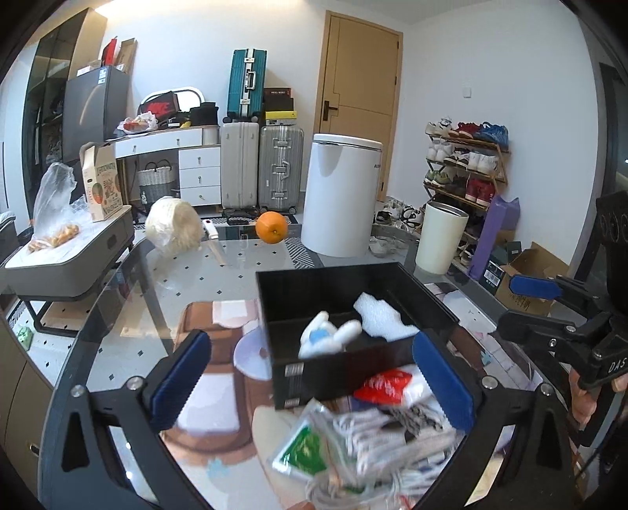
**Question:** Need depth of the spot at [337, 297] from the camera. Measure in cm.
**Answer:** Somewhere near 28.1 centimetres.

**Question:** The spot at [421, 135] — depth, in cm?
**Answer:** 196.1 centimetres.

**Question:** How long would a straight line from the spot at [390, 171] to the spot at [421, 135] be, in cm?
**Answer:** Just about 64.7 centimetres.

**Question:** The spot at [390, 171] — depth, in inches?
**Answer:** Close to 100.5 inches.

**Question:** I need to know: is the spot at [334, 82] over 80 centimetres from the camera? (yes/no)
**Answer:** Yes.

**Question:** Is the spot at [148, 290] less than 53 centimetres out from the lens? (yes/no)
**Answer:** Yes.

